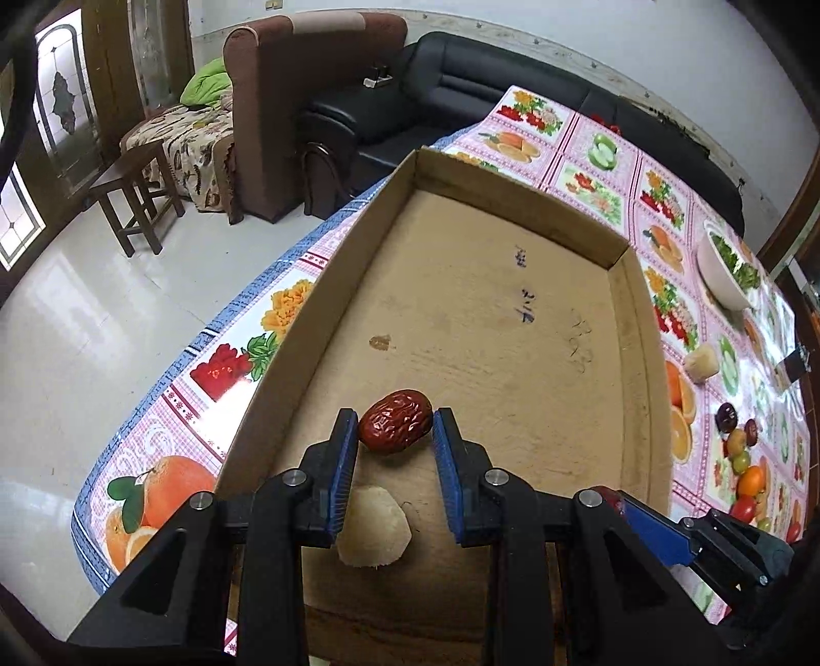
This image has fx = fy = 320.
the depth move for the wrinkled red date to reach the cardboard box at (x=511, y=306), relative to the camera, is farther
In this shot, the vertical image direction of the cardboard box at (x=511, y=306) with respect to the wrinkled red date is up.
